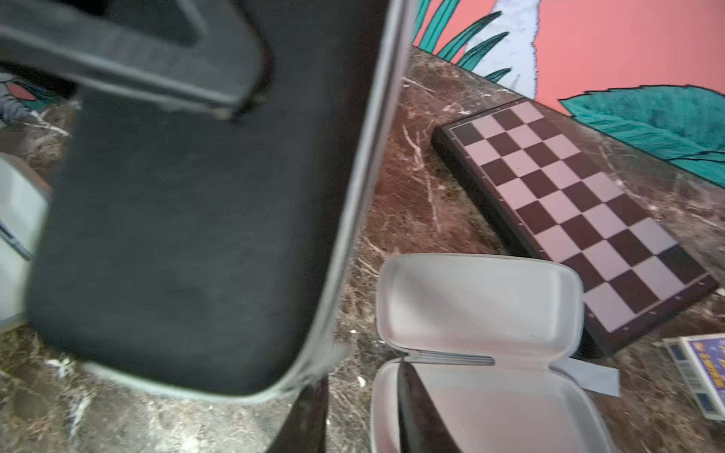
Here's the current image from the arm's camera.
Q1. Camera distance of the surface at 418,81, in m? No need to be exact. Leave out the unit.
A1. 0.42

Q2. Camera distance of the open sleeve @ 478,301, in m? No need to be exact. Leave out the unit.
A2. 0.23

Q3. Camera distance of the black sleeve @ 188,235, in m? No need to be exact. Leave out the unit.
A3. 0.05

